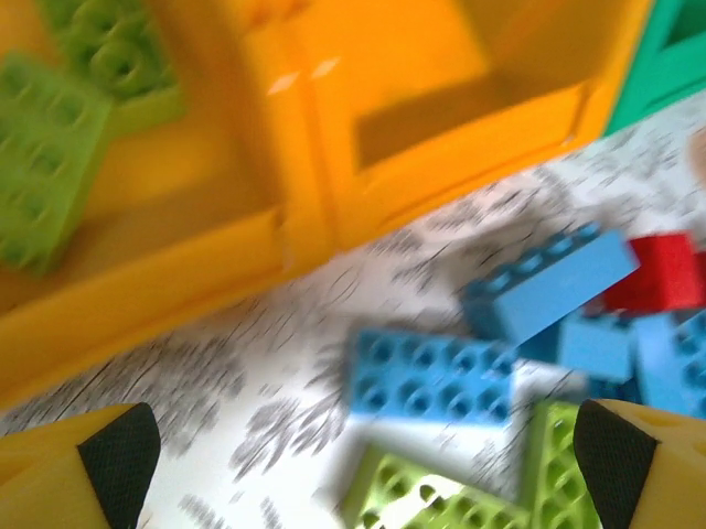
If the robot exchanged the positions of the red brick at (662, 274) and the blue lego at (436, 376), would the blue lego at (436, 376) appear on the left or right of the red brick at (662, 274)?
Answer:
right
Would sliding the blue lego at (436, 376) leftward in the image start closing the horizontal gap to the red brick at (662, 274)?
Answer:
no
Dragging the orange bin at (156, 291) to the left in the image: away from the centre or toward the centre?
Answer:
away from the centre
